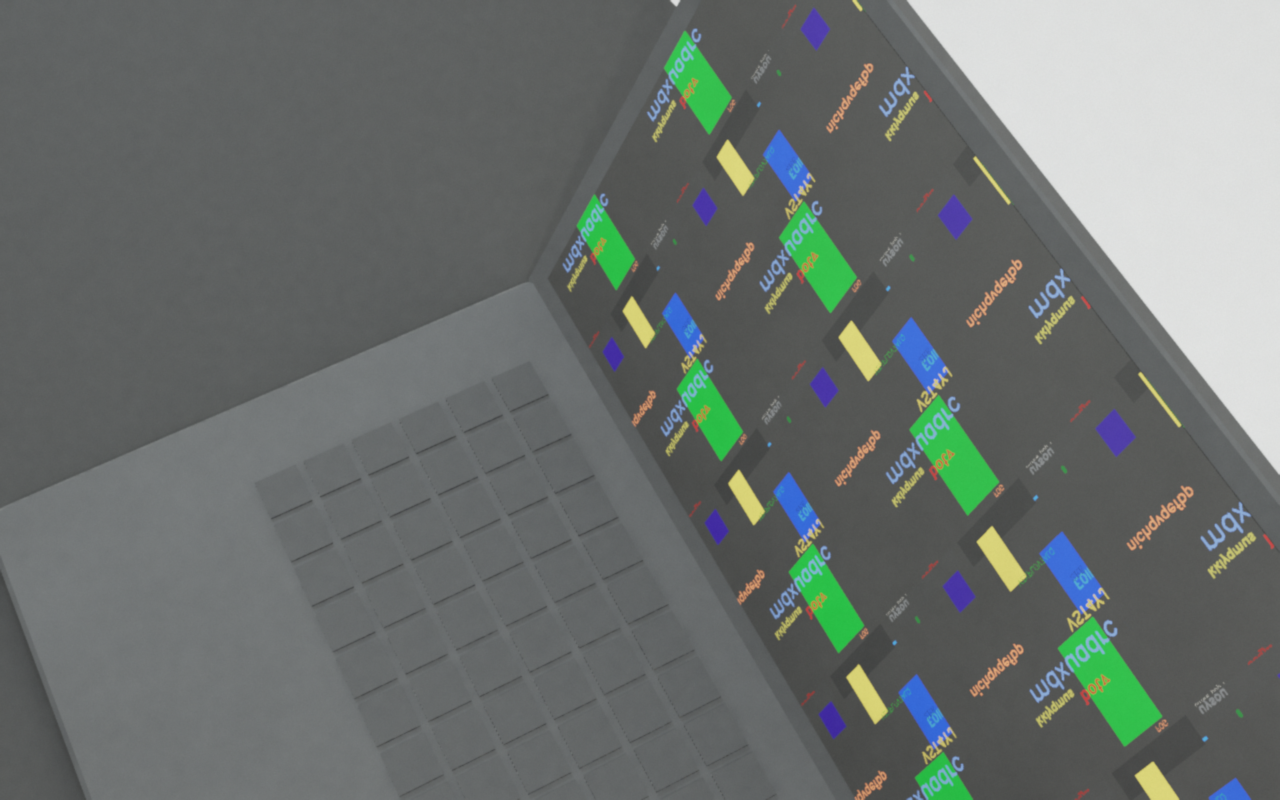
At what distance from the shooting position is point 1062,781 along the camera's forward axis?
48.7 cm

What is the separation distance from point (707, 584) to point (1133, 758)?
0.18m

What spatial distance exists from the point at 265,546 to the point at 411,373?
0.281 ft

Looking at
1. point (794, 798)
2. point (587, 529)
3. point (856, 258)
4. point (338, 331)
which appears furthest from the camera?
point (338, 331)

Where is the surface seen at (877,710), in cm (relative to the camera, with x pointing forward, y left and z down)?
(54.4, -7.6, 9.9)

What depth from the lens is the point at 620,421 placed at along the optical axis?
0.63 m

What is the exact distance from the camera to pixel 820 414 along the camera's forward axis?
545mm

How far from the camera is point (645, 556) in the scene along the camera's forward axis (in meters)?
0.61

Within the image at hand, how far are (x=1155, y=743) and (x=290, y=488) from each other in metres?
0.32

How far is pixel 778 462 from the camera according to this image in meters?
0.56

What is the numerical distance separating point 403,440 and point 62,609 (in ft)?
0.43

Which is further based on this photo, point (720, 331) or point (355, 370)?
point (355, 370)

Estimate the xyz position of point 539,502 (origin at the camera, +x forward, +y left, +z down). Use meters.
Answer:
(0.619, 0.036, 0.037)

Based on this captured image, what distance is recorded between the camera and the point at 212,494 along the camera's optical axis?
619 millimetres

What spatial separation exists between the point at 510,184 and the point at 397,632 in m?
0.20

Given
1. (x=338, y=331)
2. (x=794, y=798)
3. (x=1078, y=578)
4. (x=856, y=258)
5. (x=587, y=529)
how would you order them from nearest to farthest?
(x=1078, y=578), (x=856, y=258), (x=794, y=798), (x=587, y=529), (x=338, y=331)

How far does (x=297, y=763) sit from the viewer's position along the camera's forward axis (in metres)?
0.57

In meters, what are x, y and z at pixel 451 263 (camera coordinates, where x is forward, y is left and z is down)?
(0.683, 0.075, -0.054)

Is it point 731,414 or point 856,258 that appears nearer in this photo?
point 856,258

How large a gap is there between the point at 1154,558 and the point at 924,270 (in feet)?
0.35

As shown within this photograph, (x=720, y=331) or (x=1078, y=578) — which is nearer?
(x=1078, y=578)

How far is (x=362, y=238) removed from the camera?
0.69m

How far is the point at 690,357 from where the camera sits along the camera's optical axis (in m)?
0.59
